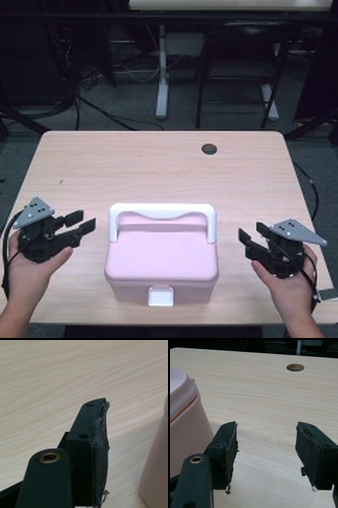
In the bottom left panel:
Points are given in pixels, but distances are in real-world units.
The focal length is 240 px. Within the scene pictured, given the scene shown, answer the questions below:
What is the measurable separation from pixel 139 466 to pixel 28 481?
223 mm

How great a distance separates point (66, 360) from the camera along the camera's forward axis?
1.293 ft

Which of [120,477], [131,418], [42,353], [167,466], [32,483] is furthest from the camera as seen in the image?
[42,353]

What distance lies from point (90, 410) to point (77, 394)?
25.1 cm

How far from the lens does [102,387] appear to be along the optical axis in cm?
35.6

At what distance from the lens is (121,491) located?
0.253 metres

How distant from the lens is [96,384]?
1.184ft

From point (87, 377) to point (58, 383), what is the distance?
0.044 meters

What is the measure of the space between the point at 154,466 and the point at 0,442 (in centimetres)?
17.6

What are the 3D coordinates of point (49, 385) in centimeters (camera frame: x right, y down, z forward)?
(-4.7, -5.5, 35.4)

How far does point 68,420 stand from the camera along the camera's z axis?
31.4cm

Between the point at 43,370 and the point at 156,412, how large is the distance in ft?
0.586

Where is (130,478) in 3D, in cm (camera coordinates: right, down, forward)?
(5.1, 5.9, 26.2)

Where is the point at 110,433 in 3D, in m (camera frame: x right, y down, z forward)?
(0.033, 0.012, 0.301)

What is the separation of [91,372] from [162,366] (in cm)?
12.7

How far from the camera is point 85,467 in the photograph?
0.261 feet

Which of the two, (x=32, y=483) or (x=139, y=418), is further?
(x=139, y=418)

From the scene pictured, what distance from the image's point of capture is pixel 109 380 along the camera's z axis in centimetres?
36.6

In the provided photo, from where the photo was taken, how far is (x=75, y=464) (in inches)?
3.14

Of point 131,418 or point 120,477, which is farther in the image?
point 131,418

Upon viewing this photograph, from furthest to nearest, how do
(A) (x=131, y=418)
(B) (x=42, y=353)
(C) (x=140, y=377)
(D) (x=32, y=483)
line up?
(B) (x=42, y=353) → (C) (x=140, y=377) → (A) (x=131, y=418) → (D) (x=32, y=483)

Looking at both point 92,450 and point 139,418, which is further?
point 139,418

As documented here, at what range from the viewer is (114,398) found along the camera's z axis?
34.1 centimetres
